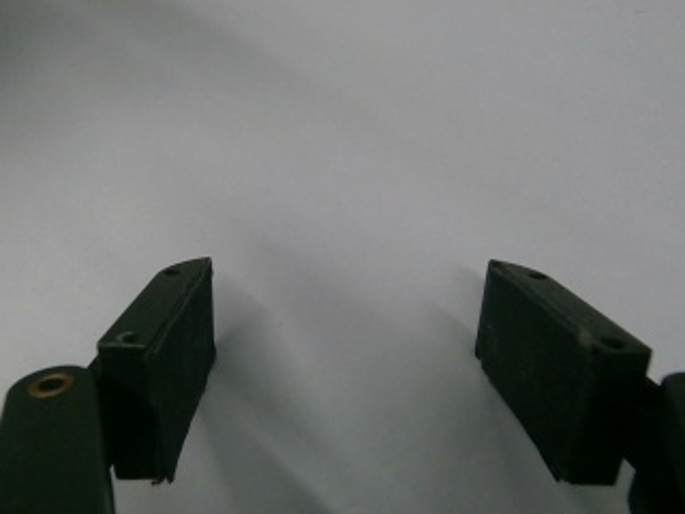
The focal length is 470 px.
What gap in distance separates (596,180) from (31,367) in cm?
15.4

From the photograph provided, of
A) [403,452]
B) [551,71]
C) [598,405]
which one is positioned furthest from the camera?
[551,71]

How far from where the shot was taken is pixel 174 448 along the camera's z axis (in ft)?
0.215

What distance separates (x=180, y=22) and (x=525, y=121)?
125 mm

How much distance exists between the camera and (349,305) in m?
0.112

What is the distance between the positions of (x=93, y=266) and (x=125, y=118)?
2.09 inches

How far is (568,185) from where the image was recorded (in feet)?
0.448

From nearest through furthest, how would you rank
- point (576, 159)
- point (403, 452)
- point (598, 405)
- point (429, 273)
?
point (598, 405)
point (403, 452)
point (429, 273)
point (576, 159)

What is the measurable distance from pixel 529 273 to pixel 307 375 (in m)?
0.050

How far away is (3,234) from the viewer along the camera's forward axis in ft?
0.378

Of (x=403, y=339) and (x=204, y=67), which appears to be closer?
(x=403, y=339)

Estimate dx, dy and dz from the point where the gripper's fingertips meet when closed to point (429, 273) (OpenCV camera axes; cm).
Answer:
(2.3, -0.2, 0.6)

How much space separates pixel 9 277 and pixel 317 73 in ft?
0.361

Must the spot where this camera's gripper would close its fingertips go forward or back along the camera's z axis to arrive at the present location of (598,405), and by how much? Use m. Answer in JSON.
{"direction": "back", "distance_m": 0.049}

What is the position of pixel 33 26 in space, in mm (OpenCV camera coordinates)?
(-114, -85, 161)

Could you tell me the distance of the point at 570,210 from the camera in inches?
5.18

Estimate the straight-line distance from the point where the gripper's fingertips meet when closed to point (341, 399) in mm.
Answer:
27

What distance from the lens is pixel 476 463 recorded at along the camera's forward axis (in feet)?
0.316

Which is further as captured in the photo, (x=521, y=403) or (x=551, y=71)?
(x=551, y=71)

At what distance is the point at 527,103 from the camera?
0.502ft

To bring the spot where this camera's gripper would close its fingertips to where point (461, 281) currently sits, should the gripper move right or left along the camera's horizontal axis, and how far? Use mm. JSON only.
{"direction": "right", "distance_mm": 30}

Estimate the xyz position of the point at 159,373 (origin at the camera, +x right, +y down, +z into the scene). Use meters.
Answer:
(-0.024, 0.015, 0.060)

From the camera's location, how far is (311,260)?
0.387 ft

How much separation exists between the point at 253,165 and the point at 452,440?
3.44 inches

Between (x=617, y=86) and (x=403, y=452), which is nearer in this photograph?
(x=403, y=452)

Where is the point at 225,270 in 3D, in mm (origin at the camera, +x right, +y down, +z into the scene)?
(-29, 4, 115)

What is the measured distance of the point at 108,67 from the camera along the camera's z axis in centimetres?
15.1
